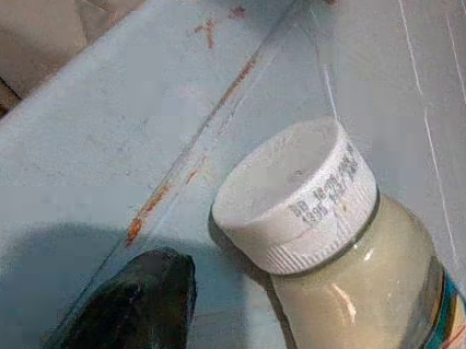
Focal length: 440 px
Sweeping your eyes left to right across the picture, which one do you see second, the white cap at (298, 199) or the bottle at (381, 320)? the bottle
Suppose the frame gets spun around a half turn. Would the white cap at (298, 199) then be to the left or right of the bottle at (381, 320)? right
